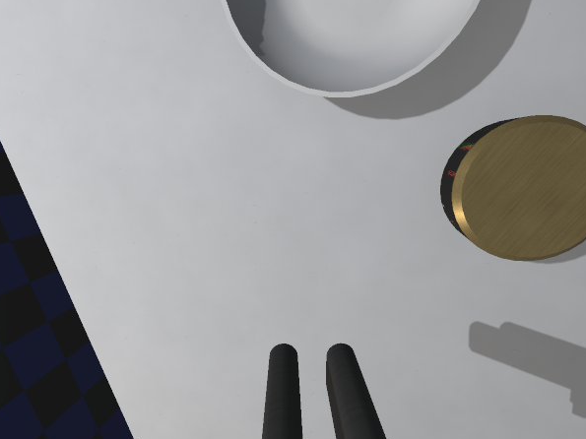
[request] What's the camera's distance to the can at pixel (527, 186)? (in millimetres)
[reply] Roughly 181 millimetres
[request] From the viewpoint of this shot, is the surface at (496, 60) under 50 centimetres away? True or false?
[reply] True
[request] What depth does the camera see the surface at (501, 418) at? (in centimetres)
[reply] Roughly 25.3 centimetres
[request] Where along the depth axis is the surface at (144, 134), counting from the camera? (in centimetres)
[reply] Roughly 25.2 centimetres
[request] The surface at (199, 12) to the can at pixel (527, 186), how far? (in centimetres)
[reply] Roughly 24.0 centimetres
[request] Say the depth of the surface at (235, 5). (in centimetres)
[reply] Roughly 18.9 centimetres
